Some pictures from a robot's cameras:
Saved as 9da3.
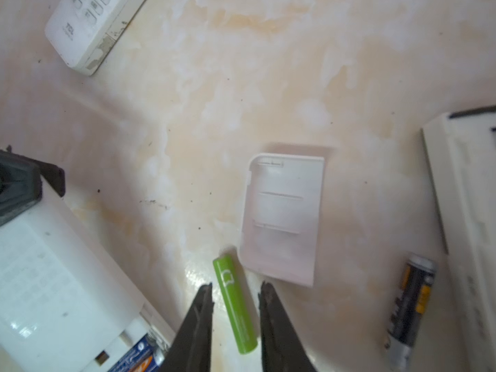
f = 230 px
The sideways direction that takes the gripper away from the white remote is right.
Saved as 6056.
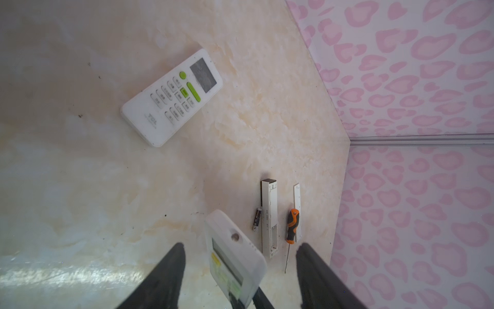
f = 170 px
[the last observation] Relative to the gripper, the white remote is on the left.
